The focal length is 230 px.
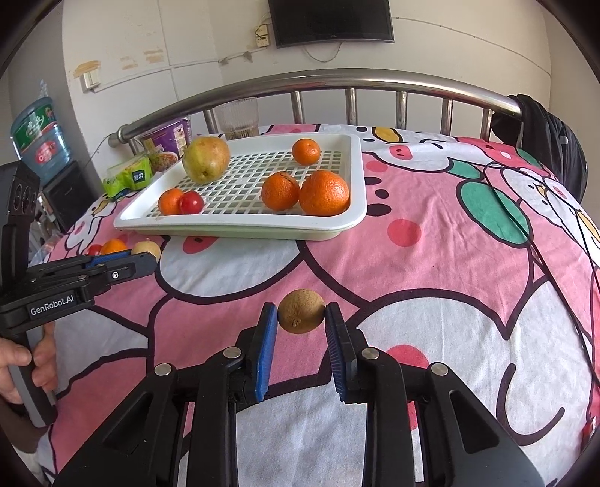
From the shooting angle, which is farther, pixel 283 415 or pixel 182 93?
pixel 182 93

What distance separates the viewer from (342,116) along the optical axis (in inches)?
53.49

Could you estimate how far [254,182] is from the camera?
29.3 cm

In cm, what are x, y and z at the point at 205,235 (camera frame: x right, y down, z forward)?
(-9.8, -1.6, 23.1)

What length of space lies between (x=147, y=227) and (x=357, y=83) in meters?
0.545

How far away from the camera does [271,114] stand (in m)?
1.445

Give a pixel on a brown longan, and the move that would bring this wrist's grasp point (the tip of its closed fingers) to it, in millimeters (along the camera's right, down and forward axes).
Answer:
(301, 311), offset (1, -5, -13)

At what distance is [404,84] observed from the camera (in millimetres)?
411

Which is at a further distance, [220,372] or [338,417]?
[338,417]

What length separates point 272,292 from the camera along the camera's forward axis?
17.5cm

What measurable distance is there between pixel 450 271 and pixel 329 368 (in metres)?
0.128

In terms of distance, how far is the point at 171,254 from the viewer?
0.223m

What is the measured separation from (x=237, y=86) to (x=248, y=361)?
0.669 m

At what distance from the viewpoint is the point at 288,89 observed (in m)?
0.489

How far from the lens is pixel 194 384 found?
0.064 meters

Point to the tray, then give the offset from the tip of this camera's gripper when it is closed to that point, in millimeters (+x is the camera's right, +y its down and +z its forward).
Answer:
(240,221), offset (-48, -60, 55)

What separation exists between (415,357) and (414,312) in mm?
35

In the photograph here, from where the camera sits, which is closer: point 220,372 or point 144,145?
point 220,372

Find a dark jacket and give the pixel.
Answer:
(551,145)

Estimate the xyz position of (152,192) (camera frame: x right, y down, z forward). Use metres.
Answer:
(-0.226, -0.089, 0.298)
